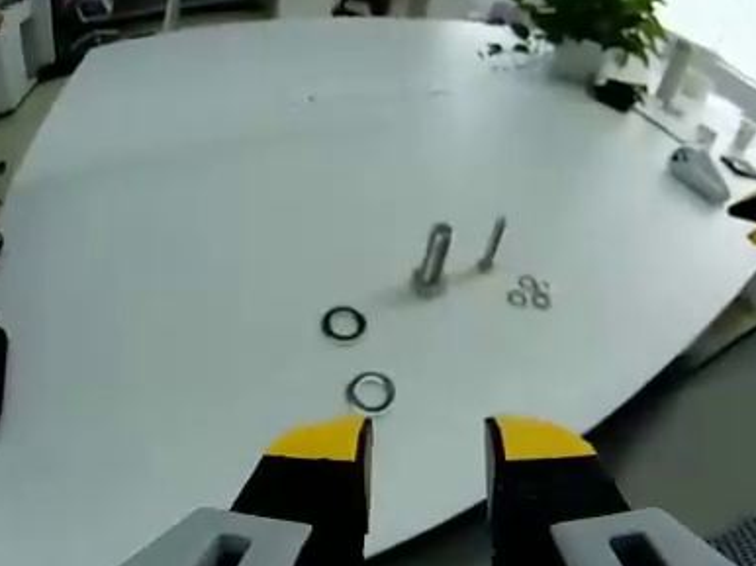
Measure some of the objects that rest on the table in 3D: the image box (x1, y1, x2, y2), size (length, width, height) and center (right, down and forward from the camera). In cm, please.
1. small metal bolt: [411, 223, 452, 298]; [2.8, 1.5, 6.7]; [4.4, -1.8, 34.2] cm

